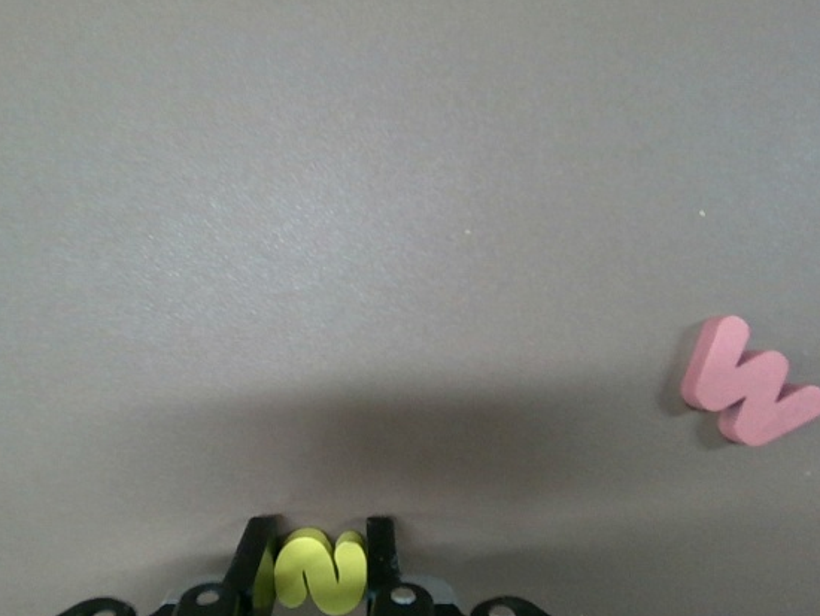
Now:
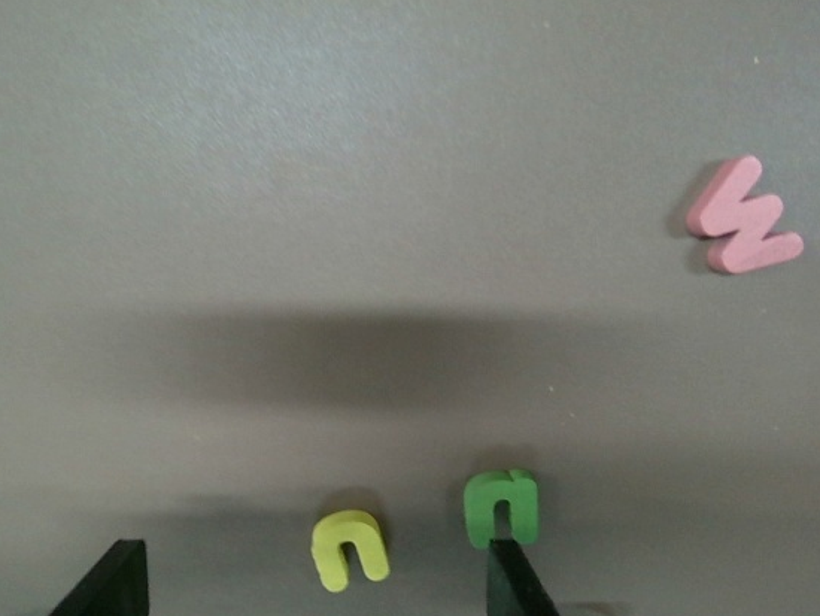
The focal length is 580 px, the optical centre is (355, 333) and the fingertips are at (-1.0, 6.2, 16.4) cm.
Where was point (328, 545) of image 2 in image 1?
out of view
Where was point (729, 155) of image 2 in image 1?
[707, 318]
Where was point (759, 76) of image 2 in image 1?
[711, 228]
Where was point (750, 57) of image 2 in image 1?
[695, 212]
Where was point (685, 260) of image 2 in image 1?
[694, 436]
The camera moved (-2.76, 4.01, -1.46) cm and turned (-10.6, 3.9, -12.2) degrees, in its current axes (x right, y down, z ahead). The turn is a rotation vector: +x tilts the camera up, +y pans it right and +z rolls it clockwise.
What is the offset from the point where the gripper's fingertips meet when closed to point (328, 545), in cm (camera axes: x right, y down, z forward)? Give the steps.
Match in image 1: out of view, so can't triangulate
Depth by eye ≈ 19.4 cm
Right of the camera = (x - centre x) * depth / focal length = (328 - 355) * 19.4 / 580 = -0.9 cm
Down from the camera = (y - centre y) * depth / focal length = (545 - 333) * 19.4 / 580 = 7.1 cm
Offset = (right, down, depth) - fingertips = (-0.9, 7.1, 19.4) - (-1.0, 6.2, 16.4) = (0.1, 0.9, 3.0) cm
Between the fingers? no
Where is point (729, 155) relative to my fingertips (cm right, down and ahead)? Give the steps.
Match in image 1: (707, 318)
Lens distortion: small
With the camera's turn undone = (707, 318) rotated by (10.6, -3.9, 12.2) degrees = (665, 282)
Disparity in y = 282 - 155 = 127 px
Pixels from centre = 282 - 333 = -51 px
Depth = (focal length * move down - pixels from centre * move ahead) / disparity = (580 * 4.01 - (-51) * (-1.46)) / 127 = (2325.8 - 74.46) / 127 = 2251.34 / 127 = 17.7 cm
Right of the camera ≈ 11.6 cm
Down from the camera ≈ -5.5 cm
Offset = (right, down, depth) - fingertips = (11.6, -5.5, 17.7) - (-1.0, 6.2, 16.4) = (12.6, -11.7, 1.3) cm
Between the fingers? no
